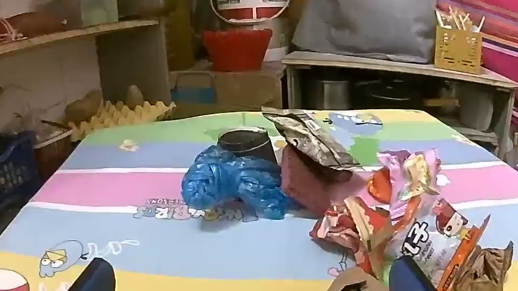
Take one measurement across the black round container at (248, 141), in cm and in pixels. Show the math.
Real size ~ 6.0 cm
Opposite edges: (219, 136), (272, 146)
Size in pixels = sqrt((272 - 219)**2 + (146 - 136)**2) = 54 px
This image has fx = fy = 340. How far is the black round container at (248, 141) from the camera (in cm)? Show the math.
Depth = focal length * real size / size in pixels = 340 * 6.0 / 54 = 37.8 cm
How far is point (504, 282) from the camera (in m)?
0.22
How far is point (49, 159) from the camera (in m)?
0.61
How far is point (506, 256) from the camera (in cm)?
20.1
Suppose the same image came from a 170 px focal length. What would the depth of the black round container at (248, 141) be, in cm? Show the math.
Depth = focal length * real size / size in pixels = 170 * 6.0 / 54 = 18.9 cm
